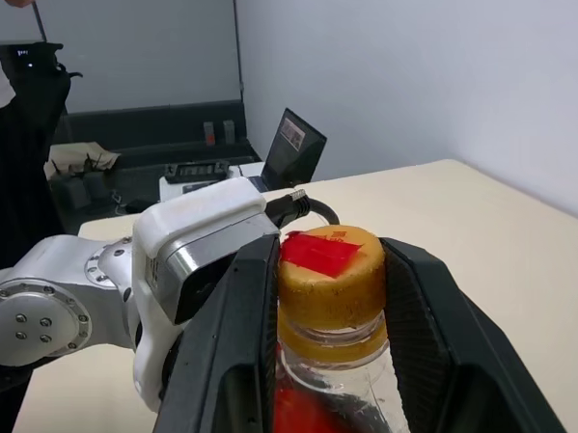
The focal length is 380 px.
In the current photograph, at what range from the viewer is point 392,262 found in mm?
87

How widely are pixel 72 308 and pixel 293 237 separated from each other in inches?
6.57

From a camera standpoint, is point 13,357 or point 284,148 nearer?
point 13,357

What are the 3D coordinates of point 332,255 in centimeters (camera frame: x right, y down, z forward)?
(1.0, 0.9, 9.2)

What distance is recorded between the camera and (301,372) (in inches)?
4.20

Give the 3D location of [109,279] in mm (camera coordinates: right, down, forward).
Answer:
(-99, 35, 209)

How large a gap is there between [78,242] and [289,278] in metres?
0.194

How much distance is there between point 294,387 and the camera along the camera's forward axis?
11.0cm

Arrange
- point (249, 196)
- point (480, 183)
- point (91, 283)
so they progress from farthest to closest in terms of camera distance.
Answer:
point (480, 183) > point (91, 283) > point (249, 196)

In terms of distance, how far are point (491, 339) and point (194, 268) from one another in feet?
0.262

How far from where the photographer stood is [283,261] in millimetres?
94

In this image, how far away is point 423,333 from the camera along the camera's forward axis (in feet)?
0.224

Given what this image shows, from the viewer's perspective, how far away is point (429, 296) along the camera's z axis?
7.0cm

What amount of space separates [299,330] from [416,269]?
34mm

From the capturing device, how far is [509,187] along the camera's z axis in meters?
0.723

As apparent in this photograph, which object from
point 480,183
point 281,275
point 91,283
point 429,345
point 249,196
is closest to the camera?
point 429,345

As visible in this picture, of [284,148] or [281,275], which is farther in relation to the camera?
[284,148]

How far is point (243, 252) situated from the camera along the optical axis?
0.085m

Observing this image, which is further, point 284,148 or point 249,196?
point 284,148

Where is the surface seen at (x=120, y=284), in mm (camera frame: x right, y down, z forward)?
(-91, 36, 204)

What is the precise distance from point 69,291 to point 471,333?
206 millimetres

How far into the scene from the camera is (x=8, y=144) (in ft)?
2.656

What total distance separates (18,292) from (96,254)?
1.68 inches
